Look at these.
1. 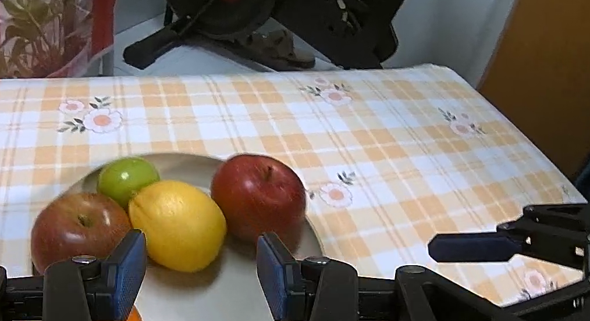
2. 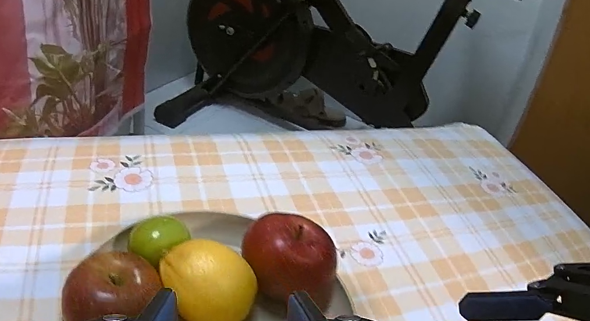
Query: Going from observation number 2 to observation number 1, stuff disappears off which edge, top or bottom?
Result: top
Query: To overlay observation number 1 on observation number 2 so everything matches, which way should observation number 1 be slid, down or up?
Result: down
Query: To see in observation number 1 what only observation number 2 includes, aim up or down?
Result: up
